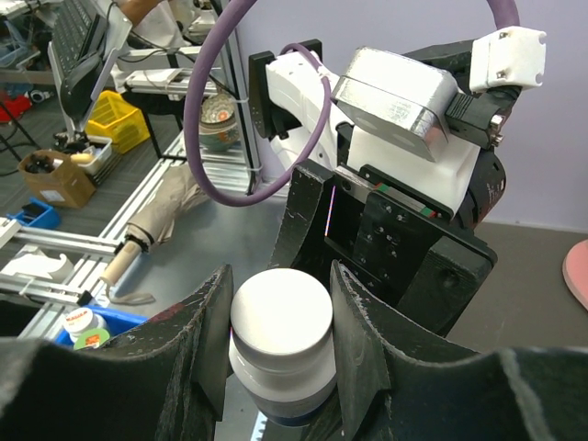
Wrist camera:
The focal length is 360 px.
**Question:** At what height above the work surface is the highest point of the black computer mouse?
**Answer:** 14.8 inches

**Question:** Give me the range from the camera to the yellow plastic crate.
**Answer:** 95.8 inches

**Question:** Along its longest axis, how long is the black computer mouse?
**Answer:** 3.7 inches

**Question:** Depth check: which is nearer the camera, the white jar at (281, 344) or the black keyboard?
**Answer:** The white jar

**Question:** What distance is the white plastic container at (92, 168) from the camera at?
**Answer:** 82.5 inches

